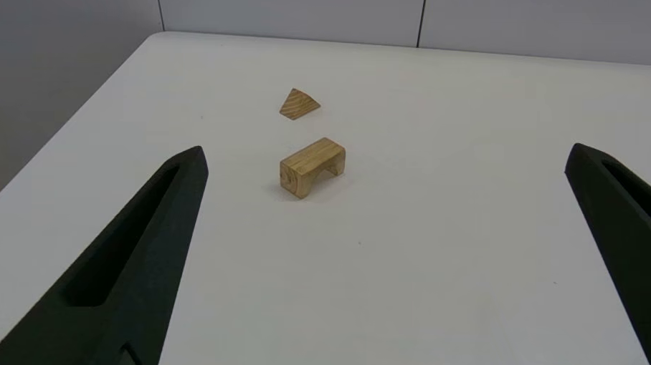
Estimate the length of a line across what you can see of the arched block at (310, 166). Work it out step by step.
Physical span: about 6.9 cm
Edge pixels: (281, 186), (343, 146)
Span in pixels = sqrt((343 - 281)^2 + (186 - 146)^2) = 74 px
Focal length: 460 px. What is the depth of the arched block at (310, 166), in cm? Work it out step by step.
Depth = focal length * physical span / span in pixels = 460 * 6.9 / 74 = 42.9 cm
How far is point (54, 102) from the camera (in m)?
0.809
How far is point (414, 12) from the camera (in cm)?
69.0
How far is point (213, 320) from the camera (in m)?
0.323
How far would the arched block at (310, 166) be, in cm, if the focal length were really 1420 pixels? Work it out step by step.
Depth = focal length * physical span / span in pixels = 1420 * 6.9 / 74 = 132.4 cm
